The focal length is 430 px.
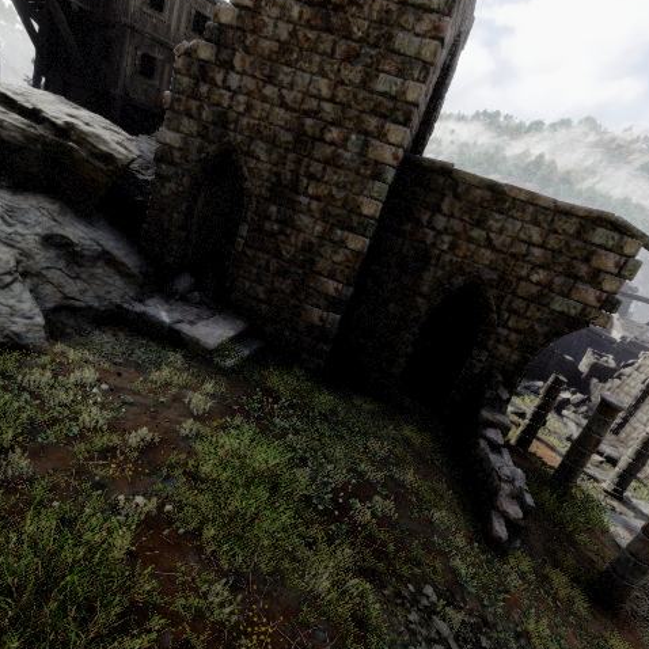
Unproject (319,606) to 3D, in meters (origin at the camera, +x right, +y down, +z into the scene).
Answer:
(-0.06, 3.25, 4.82)

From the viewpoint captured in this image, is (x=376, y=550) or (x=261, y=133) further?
(x=261, y=133)

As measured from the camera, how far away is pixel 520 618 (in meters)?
6.81

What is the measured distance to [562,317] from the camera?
11043 millimetres

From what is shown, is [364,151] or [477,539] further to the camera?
[364,151]

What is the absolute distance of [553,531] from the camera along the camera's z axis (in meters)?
10.3

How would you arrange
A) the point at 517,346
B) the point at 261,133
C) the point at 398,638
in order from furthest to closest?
the point at 517,346 > the point at 261,133 > the point at 398,638

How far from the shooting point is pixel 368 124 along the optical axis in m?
10.1

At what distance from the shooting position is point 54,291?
8.70 meters

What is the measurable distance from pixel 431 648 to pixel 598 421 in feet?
27.7

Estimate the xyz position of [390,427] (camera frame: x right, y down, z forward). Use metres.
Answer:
(1.53, 2.46, 10.26)

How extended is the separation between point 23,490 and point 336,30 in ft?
34.1

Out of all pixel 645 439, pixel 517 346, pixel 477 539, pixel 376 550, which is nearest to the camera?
pixel 376 550

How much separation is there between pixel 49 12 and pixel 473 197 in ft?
68.6

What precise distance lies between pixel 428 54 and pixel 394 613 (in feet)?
33.3

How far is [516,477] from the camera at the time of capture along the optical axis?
8.85 metres

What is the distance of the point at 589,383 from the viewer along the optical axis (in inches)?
1040

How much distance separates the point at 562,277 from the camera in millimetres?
10864

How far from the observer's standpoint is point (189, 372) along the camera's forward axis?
8721 mm

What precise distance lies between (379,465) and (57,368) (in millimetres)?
6084

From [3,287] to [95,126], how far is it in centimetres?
664

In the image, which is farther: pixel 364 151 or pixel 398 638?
pixel 364 151

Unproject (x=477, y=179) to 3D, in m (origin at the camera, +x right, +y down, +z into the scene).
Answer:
(3.61, -3.41, 10.83)
